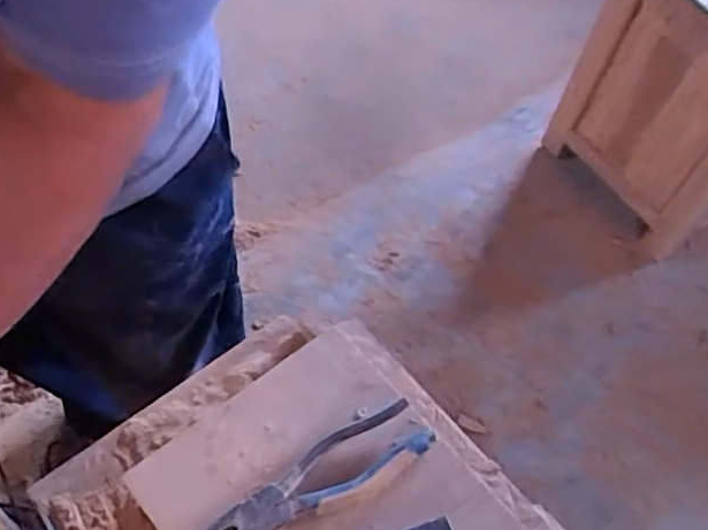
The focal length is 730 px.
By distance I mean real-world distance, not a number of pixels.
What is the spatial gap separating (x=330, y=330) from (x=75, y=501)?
0.238m

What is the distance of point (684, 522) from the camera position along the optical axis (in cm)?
127.9

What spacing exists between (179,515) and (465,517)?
205 millimetres

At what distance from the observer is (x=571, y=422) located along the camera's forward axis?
4.433ft

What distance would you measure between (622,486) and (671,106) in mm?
759

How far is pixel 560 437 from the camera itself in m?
1.339

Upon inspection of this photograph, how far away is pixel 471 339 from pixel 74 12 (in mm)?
1327

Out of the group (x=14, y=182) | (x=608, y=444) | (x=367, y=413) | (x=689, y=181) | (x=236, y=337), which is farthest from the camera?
(x=689, y=181)

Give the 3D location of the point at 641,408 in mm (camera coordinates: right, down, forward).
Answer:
(541, 275, 1370)

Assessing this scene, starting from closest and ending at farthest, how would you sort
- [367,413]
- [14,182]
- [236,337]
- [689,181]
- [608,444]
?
[14,182] → [367,413] → [236,337] → [608,444] → [689,181]

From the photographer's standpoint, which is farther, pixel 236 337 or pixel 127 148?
pixel 236 337

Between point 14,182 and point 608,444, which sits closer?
point 14,182

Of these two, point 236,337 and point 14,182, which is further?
point 236,337

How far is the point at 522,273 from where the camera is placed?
1639 mm

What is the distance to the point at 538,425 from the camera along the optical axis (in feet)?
4.491

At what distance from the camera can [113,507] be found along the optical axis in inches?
20.55

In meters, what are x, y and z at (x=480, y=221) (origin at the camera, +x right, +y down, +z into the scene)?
(0.292, -0.094, 1.726)

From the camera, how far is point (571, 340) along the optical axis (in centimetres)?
152.2

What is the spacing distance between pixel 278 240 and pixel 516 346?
547mm

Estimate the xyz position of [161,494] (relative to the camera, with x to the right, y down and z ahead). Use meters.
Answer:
(-0.139, 0.166, 0.502)

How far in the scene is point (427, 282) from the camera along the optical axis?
58.61 inches

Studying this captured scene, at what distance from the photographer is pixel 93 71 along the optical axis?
0.284 metres

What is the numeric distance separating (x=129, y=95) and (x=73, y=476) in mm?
353
